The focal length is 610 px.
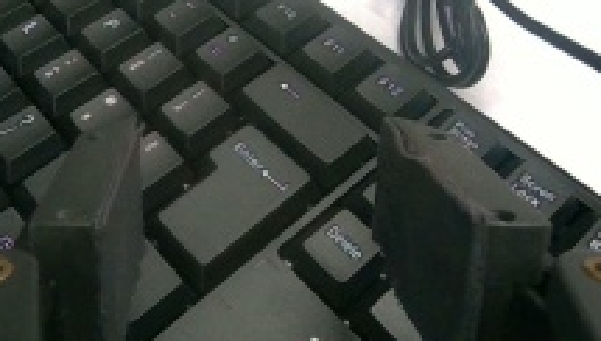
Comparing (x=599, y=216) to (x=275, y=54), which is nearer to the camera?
(x=599, y=216)

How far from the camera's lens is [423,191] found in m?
0.086

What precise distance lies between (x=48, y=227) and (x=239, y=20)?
116 mm

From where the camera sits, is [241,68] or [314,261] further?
[241,68]

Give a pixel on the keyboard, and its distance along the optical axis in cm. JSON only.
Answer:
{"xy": [34, 9], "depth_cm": 16.8}

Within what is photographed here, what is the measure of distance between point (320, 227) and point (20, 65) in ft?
0.303

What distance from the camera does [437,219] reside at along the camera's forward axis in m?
0.082

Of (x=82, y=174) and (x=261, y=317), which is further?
(x=261, y=317)

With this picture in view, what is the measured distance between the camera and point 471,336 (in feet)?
0.254

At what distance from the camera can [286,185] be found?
0.465 feet

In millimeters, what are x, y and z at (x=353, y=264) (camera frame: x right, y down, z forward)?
(11, 20, 133)

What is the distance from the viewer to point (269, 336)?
0.126m

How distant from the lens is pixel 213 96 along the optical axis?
15.4 cm

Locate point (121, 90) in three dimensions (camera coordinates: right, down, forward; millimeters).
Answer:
(-48, -21, 157)

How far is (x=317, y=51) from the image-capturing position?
0.164 meters

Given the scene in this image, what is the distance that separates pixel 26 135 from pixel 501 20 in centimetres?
15.6

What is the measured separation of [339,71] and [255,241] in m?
0.052

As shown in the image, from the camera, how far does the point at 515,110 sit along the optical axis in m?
0.191
